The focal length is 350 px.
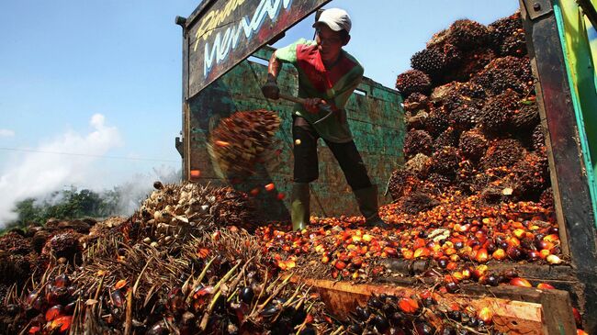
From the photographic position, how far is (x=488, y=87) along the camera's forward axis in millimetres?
7977

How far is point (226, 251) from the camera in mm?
2600

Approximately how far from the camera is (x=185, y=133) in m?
5.70

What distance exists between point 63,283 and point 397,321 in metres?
1.96

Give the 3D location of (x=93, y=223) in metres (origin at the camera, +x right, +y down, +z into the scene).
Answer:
(-3.24, 0.88, 5.54)

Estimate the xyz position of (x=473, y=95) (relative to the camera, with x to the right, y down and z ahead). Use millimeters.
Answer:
(4063, -1664, 8156)

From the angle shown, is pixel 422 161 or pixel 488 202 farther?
pixel 422 161

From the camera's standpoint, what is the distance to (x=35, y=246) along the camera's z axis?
167 inches

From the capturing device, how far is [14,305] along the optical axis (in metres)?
1.92

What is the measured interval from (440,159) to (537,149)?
206 centimetres

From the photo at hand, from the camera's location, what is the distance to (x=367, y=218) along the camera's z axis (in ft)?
15.8

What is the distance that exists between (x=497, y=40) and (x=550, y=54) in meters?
7.36

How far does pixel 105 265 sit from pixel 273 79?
306 centimetres

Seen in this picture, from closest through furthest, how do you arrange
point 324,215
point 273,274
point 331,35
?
1. point 273,274
2. point 331,35
3. point 324,215

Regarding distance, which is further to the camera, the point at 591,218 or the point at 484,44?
the point at 484,44

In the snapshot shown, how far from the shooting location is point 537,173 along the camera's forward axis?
230 inches

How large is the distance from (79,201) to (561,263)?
159ft

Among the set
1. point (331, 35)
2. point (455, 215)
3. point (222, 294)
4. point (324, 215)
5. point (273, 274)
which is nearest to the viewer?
point (222, 294)

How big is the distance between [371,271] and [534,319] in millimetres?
1131

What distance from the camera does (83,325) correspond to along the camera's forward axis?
1531mm

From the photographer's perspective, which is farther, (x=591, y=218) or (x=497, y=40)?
(x=497, y=40)

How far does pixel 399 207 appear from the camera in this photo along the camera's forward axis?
7227 millimetres

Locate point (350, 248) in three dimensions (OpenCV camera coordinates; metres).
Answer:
(0.46, 0.71, 3.10)
